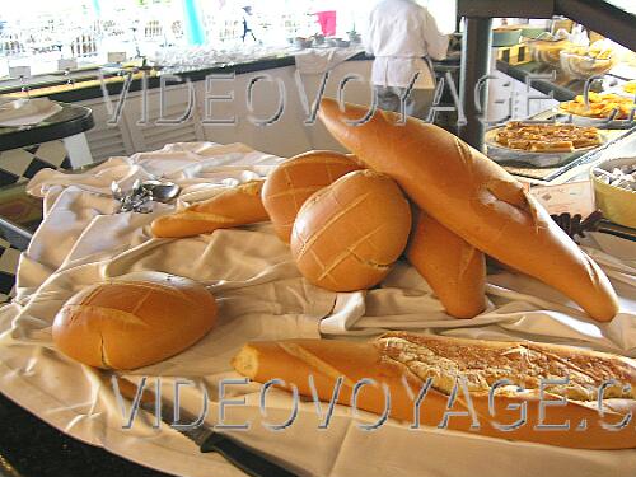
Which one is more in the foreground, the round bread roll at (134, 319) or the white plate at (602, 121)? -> The round bread roll, it seems.
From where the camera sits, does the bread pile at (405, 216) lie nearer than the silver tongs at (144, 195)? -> yes
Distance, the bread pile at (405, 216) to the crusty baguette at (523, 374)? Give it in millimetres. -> That's roughly 268 millimetres.
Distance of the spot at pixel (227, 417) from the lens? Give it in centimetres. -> The spot at pixel (227, 417) sits about 71.7 centimetres away.
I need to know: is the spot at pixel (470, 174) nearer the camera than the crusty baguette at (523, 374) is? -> no
